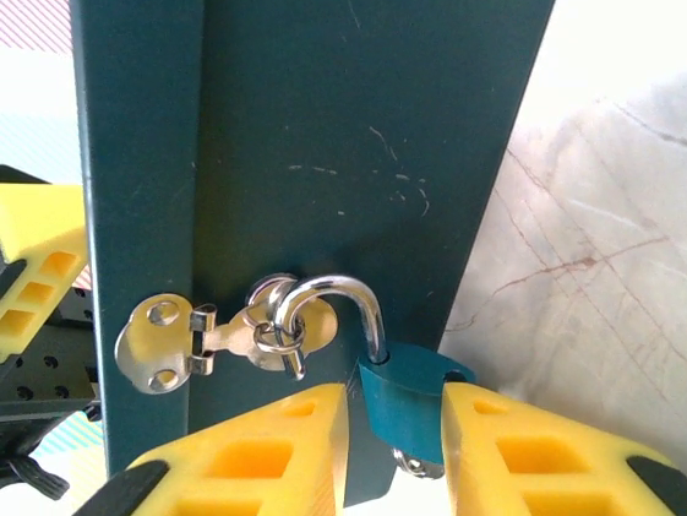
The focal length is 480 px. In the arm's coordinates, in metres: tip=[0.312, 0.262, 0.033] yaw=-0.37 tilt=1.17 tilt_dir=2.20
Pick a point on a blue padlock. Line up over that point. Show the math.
Blue padlock: at (404, 386)
Where the gripper would land: (414, 404)
Gap right in the image ~ -0.002 m
Gap up in the image ~ 0.003 m
Image right, in the arm's axes = (cos(yaw), sin(yaw)) = (cos(-0.37), sin(-0.37)) = (0.932, -0.362)
Image up, in the arm's axes = (-sin(yaw), cos(yaw)) = (0.362, 0.932)
Move = gap right * image right + gap up * image up = -0.002 * (0.932, -0.362) + 0.003 * (0.362, 0.932) = (-0.001, 0.004) m
Target = tip + move = (0.312, 0.262) + (-0.001, 0.004) = (0.311, 0.266) m
Length of the move = sqrt((-0.001)**2 + 0.004**2) = 0.004 m
Lined up before the move (within 0.02 m)? 0.004 < 0.02, so yes
